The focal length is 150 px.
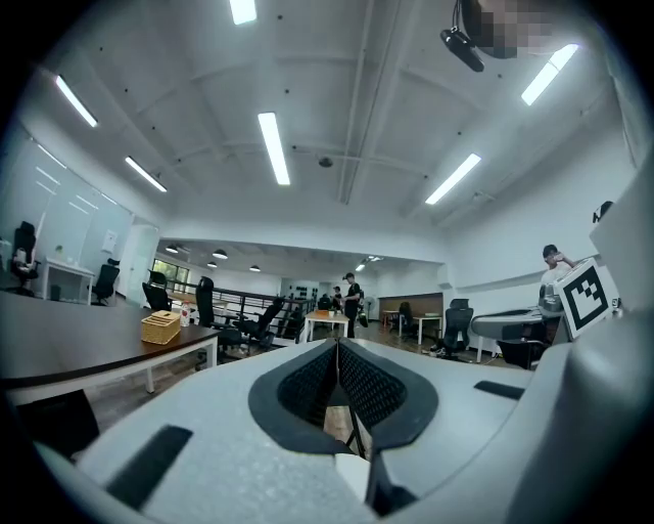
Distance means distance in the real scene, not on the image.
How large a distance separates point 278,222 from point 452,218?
4.051 metres

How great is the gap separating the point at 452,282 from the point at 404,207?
2188 millimetres

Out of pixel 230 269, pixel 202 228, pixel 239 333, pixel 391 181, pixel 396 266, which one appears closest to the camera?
pixel 239 333

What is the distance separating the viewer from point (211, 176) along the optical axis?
2.990m

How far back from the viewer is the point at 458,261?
3095 mm

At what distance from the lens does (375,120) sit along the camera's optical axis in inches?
63.11

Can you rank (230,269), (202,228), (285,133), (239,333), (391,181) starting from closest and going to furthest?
1. (239,333)
2. (285,133)
3. (391,181)
4. (202,228)
5. (230,269)

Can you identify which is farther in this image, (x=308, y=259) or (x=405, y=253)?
(x=308, y=259)

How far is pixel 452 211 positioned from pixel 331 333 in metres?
4.478

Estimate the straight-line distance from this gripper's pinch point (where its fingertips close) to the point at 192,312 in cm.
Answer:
282.3

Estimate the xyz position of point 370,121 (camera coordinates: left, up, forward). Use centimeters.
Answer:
(-52.5, 190.5, 162.7)

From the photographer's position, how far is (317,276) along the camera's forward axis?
16.374ft

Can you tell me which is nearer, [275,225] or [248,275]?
[275,225]

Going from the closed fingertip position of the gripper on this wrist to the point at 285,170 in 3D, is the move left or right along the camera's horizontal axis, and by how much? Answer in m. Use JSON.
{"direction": "left", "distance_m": 0.668}

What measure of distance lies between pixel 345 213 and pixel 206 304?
3.146m

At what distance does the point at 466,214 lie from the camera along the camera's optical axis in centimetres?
287.9

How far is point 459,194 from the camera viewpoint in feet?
8.575

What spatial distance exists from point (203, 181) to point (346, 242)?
406.1 centimetres

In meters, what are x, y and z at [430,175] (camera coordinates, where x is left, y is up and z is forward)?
(-1.842, 1.616, 2.367)

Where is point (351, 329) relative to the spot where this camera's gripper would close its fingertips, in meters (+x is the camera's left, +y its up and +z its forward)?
(-0.406, -1.354, 2.999)

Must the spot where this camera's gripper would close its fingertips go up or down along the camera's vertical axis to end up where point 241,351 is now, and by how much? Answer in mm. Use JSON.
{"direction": "down", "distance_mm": 1399}

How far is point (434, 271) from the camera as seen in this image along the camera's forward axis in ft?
12.910

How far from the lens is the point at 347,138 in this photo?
197.5cm

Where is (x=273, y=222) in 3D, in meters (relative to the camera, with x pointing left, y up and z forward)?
(1.312, 0.903, 3.323)

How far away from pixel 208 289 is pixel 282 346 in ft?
5.595

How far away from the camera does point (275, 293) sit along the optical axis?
4.838 metres

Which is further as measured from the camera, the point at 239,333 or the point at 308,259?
the point at 308,259
